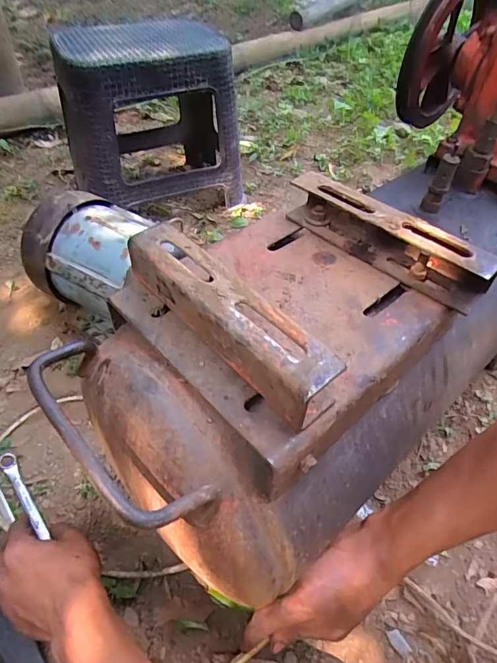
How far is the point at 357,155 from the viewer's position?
1.073 metres

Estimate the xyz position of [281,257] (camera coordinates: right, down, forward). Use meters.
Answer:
(0.026, -0.059, 0.332)

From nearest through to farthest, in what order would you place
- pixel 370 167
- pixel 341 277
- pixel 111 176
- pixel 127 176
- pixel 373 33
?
pixel 341 277
pixel 111 176
pixel 127 176
pixel 370 167
pixel 373 33

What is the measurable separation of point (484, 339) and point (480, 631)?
31.7 centimetres

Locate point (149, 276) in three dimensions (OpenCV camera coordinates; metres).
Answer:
(-0.066, -0.037, 0.279)

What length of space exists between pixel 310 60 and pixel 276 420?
159.3 centimetres

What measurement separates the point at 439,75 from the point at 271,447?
46.3 cm

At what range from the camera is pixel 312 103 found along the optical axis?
4.217ft

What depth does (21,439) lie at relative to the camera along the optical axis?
53.0 centimetres

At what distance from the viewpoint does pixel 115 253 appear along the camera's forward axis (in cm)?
54.9

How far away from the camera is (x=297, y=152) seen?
1.079 metres

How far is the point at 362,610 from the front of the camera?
343mm

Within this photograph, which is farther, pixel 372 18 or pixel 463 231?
pixel 372 18

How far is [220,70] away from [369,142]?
1.820ft

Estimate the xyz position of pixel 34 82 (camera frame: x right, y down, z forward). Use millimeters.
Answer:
(-620, -721, 1215)

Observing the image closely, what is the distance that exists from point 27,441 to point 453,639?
53.3 centimetres

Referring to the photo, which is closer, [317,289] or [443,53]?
[317,289]

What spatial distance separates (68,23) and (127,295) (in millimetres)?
1738

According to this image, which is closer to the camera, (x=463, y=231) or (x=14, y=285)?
(x=463, y=231)

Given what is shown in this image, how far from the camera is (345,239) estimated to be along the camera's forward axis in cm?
34.6

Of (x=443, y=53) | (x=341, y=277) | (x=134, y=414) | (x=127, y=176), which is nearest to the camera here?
(x=134, y=414)

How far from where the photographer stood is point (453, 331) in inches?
13.77

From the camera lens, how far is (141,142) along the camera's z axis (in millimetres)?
922
